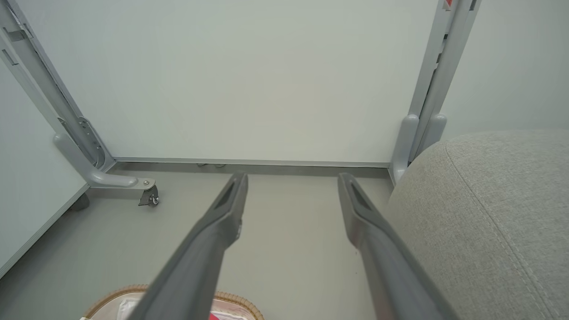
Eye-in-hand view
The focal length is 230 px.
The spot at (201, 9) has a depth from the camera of 0.474 m.
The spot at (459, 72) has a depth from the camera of 0.499 m.
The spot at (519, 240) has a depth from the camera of 0.195 m.
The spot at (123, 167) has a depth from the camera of 0.862 m.
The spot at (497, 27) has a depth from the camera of 0.436 m.
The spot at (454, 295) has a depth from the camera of 0.219 m.
